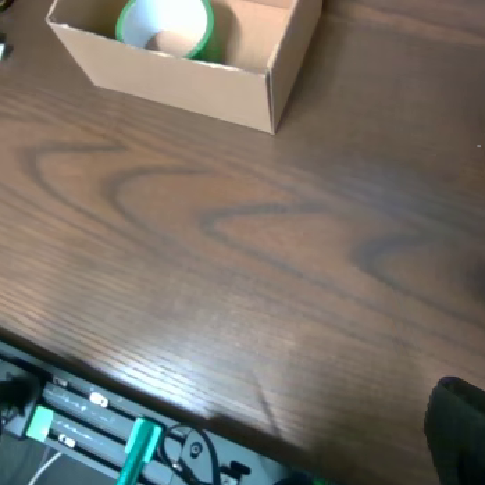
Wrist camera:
Could you tell me the side and height adjustment to line the gripper up with the green tape roll at (x=166, y=27)? Answer: 5 cm to the left, 9 cm up
By how much should the gripper move forward to bring its tips level with the green tape roll at (x=166, y=27)? Answer: roughly 43 cm
